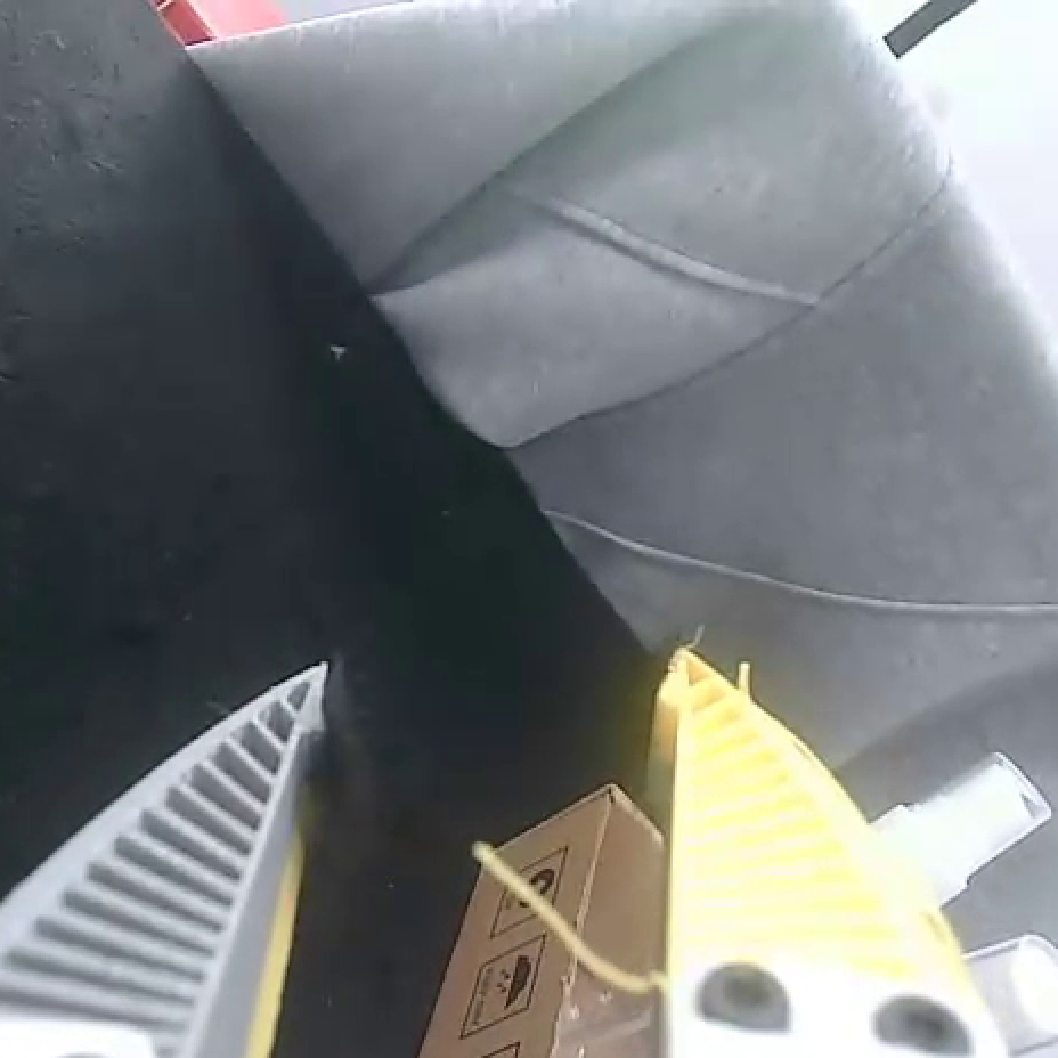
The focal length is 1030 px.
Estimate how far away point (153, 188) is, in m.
0.377
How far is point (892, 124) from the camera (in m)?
0.330
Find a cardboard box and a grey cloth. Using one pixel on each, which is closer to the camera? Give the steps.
Cardboard box: at (523, 1024), depth ≈ 24.0 cm
Grey cloth: at (671, 240), depth ≈ 37.9 cm
Depths: 24.0 < 37.9
Closer: cardboard box
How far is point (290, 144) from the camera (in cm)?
44.6
